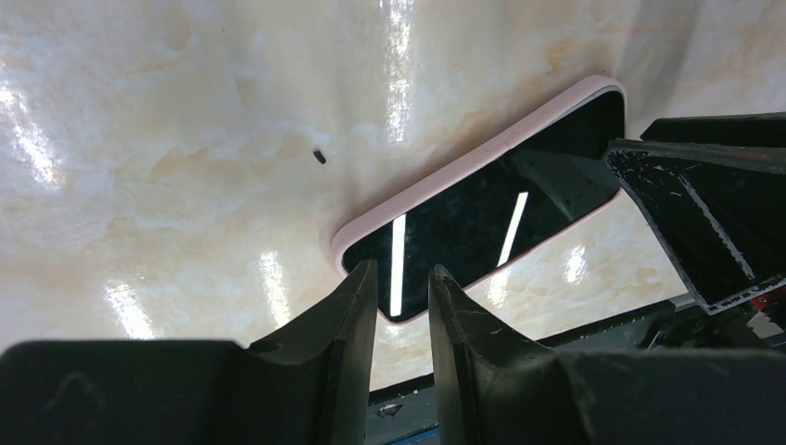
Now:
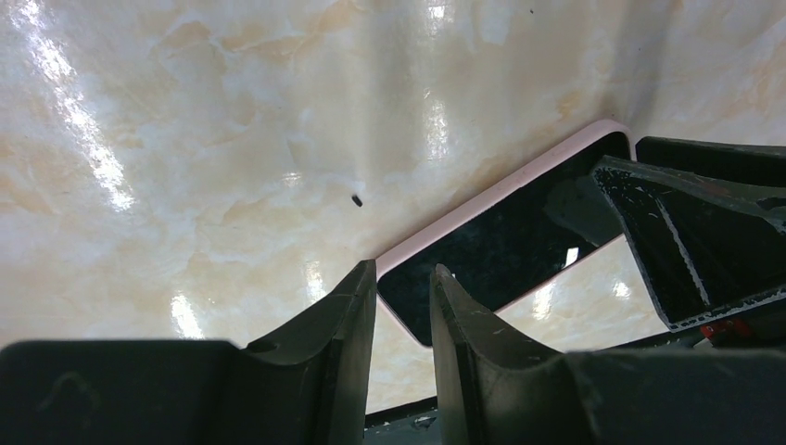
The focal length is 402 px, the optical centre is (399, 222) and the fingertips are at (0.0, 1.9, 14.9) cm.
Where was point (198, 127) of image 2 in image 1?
[113, 47]
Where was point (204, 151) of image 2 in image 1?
[122, 81]
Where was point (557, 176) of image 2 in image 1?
[545, 136]
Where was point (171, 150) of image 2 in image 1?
[74, 76]
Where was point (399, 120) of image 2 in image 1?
[371, 58]
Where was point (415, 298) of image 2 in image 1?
[383, 272]
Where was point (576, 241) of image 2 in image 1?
[556, 212]
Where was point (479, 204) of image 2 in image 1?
[462, 168]
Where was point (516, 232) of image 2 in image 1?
[499, 200]
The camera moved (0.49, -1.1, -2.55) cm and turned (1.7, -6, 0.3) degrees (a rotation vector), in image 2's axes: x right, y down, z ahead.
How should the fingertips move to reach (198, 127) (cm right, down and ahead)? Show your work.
Match in image 1: (113, 47)
Lens distortion: small
Without the rotation = (113, 47) rotated by (-1.7, 6, -0.3) degrees = (174, 73)
Shift in y = 73 - 127 = -54 px
Pixels from centre = 73 - 222 = -149 px
Depth = (focal length * move down - pixels from centre * move ahead) / shift = (402 * (-1.1) - (-149) * (-2.55)) / (-54) = (-442.2 - 379.95) / (-54) = -822.15 / (-54) = 15.2 cm
Right of the camera = (x - centre x) * depth / focal length = (198 - 399) * 15.2 / 402 = -7.6 cm
Down from the camera = (y - centre y) * depth / focal length = (127 - 222) * 15.2 / 402 = -3.6 cm
From the fingertips = (right, down, depth) - fingertips = (-7.6, -3.6, 15.2) - (0.0, 1.9, 14.9) = (-7.6, -5.5, 0.3) cm
Between the fingers? no
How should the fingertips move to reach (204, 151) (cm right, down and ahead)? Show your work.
Match in image 1: (122, 81)
Lens distortion: small
Without the rotation = (122, 81) rotated by (-1.7, 6, -0.3) degrees = (182, 104)
Shift in y = 104 - 151 = -47 px
Pixels from centre = 104 - 222 = -118 px
Depth = (focal length * move down - pixels from centre * move ahead) / shift = (402 * (-1.1) - (-118) * (-2.55)) / (-47) = (-442.2 - 300.9) / (-47) = -743.1 / (-47) = 15.8 cm
Right of the camera = (x - centre x) * depth / focal length = (204 - 399) * 15.8 / 402 = -7.7 cm
Down from the camera = (y - centre y) * depth / focal length = (151 - 222) * 15.8 / 402 = -2.8 cm
From the fingertips = (right, down, depth) - fingertips = (-7.7, -2.8, 15.8) - (0.0, 1.9, 14.9) = (-7.7, -4.7, 0.9) cm
Between the fingers? no
